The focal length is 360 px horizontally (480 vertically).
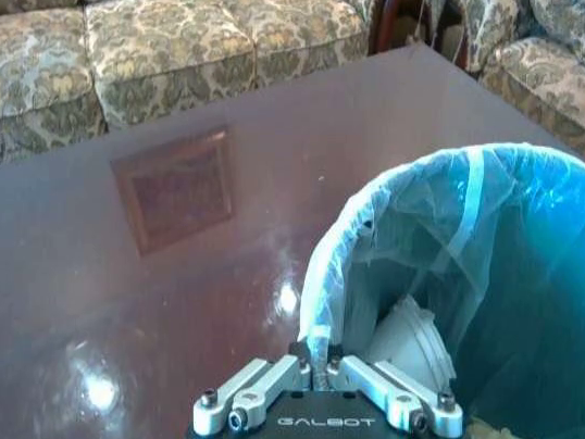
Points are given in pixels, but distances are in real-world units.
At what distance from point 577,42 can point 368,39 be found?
0.76 meters

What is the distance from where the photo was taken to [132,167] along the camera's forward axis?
0.80m

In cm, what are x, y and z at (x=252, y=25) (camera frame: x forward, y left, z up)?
(139.8, 15.6, 56.8)

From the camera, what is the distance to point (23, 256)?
0.64 metres

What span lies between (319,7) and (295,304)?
1213 millimetres

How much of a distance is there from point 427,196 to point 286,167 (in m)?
0.54

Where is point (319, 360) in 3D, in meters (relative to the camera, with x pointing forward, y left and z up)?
(0.205, -0.015, -0.062)

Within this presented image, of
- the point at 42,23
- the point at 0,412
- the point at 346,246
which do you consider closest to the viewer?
the point at 346,246

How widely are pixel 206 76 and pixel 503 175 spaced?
114.8 centimetres

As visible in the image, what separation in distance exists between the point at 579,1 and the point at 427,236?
57.69 inches

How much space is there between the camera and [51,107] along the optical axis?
3.620 feet

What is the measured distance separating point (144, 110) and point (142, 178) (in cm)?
51.3

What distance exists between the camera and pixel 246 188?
76.5 centimetres

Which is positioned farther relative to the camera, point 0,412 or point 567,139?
point 567,139

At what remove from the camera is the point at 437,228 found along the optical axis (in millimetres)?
299

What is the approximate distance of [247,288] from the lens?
1.973ft

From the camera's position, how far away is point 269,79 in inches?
53.58

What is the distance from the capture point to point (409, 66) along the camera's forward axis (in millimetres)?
1137

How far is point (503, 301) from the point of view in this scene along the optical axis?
307 mm

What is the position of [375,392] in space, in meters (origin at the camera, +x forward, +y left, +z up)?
(0.161, -0.038, -0.060)

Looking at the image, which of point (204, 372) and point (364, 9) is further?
point (364, 9)

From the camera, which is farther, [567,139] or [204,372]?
[567,139]

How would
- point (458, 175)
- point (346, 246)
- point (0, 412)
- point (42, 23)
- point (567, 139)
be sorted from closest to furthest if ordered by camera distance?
point (346, 246) < point (458, 175) < point (0, 412) < point (567, 139) < point (42, 23)
